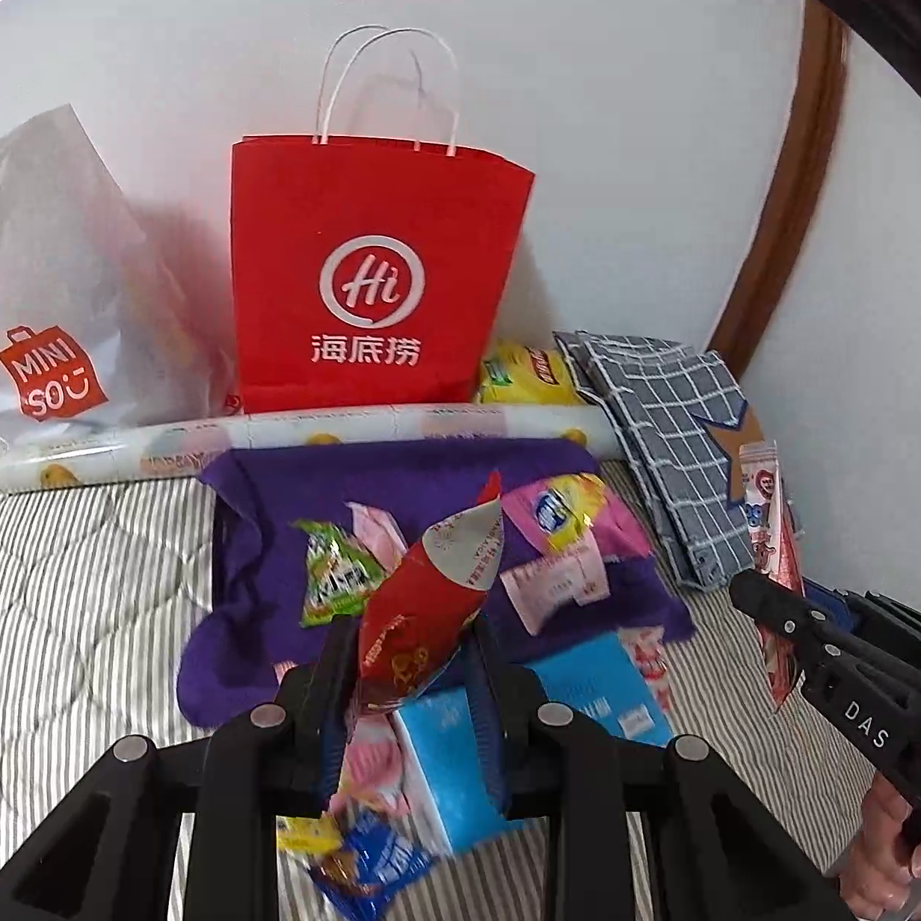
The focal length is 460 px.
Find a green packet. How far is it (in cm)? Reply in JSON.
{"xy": [343, 574], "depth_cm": 28.6}
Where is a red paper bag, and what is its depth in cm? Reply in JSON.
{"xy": [368, 250], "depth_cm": 31.5}
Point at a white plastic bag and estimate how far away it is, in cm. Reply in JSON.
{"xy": [57, 304], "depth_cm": 23.3}
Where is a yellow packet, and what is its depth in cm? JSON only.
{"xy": [518, 375], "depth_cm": 48.2}
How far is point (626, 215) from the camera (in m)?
0.423
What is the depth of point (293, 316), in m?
0.347
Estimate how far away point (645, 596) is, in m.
0.330
